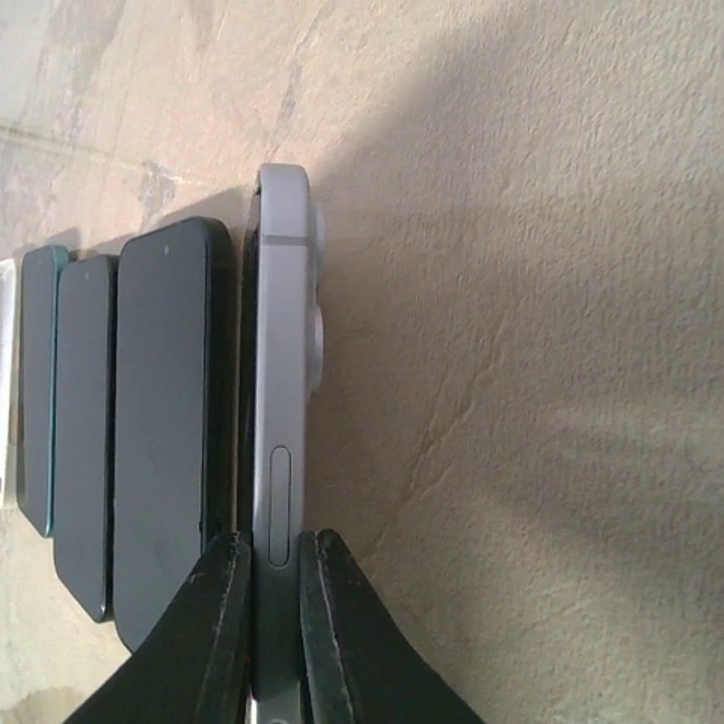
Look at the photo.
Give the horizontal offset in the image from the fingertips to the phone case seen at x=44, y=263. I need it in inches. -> 4.7 in left
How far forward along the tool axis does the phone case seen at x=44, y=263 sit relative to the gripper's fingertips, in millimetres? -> 214 mm
